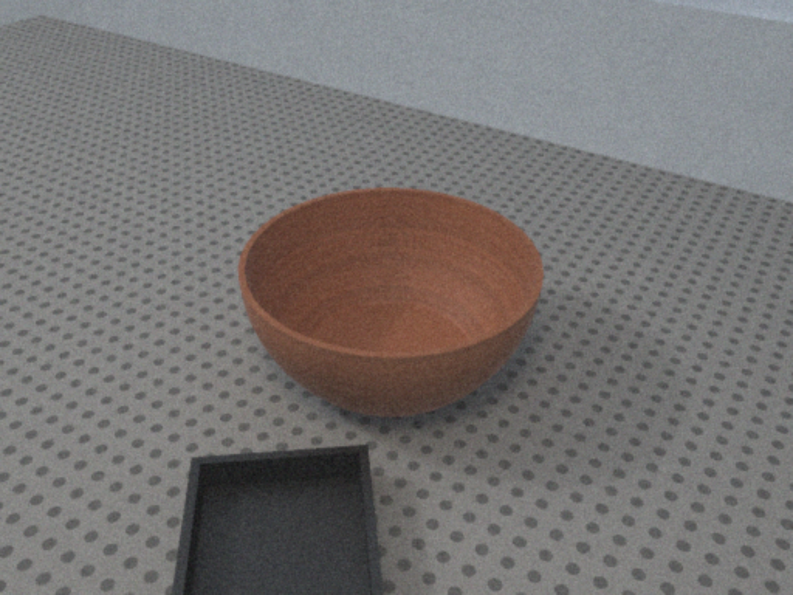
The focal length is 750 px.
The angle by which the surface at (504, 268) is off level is 73°.
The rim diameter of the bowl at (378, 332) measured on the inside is 13.0 centimeters.
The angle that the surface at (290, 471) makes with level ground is 90°.
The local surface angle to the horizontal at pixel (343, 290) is 52°.
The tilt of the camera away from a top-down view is 54°.
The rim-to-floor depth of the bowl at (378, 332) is 5.6 centimeters.
